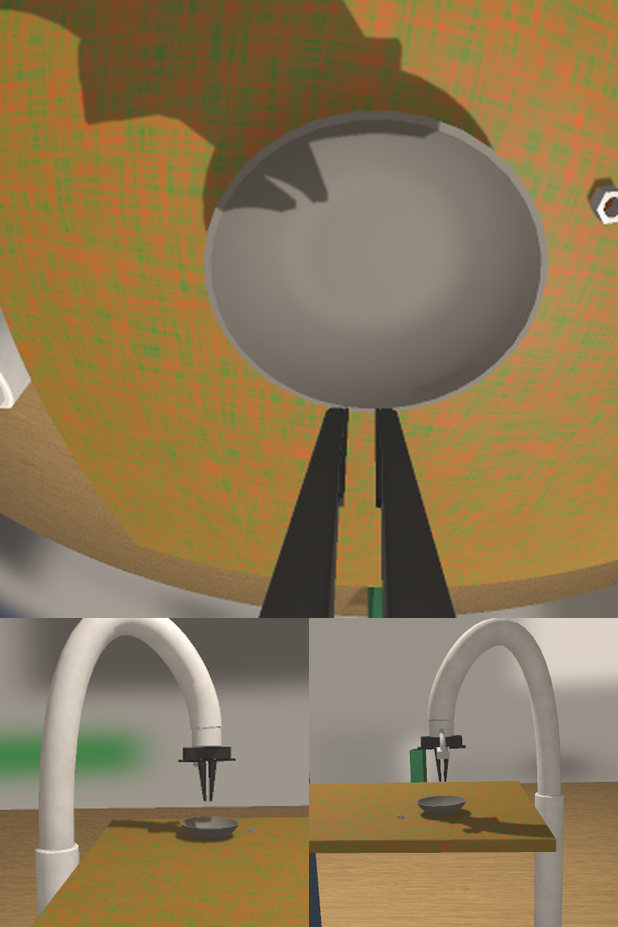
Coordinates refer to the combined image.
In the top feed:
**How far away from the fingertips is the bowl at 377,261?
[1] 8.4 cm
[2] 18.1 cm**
[1]

